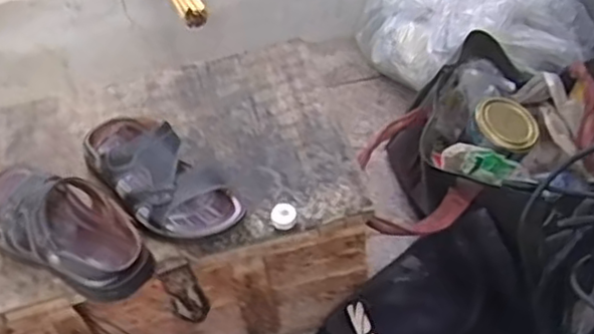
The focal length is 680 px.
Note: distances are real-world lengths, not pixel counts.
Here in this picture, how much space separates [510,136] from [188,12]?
53.1cm

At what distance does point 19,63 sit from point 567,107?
3.053 ft

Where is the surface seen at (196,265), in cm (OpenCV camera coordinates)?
(-11.4, 11.2, 80.6)

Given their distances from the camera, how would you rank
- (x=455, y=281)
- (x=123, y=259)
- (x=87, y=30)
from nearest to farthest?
(x=123, y=259), (x=455, y=281), (x=87, y=30)

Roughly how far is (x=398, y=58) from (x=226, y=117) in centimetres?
36.8

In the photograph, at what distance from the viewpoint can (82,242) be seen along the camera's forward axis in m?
0.80

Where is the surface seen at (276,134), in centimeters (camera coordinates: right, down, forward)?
(-2.6, -4.3, 91.1)

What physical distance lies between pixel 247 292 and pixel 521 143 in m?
0.40

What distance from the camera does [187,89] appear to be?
989 millimetres

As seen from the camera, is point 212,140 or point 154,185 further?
point 212,140

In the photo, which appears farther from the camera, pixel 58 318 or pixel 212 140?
pixel 212 140

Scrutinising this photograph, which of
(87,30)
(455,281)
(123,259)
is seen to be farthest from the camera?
(87,30)

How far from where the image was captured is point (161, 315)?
87.0 centimetres

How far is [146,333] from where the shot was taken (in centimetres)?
88.2

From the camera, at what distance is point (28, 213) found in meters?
0.80

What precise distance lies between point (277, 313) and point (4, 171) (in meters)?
0.40

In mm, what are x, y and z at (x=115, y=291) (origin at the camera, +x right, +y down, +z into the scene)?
(-192, 131, 752)

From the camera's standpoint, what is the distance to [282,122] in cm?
92.3

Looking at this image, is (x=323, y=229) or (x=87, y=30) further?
(x=87, y=30)

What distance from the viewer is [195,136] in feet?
3.03

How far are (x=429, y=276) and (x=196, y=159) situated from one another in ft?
1.11

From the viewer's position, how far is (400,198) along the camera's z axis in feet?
3.60

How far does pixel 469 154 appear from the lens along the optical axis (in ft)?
2.84
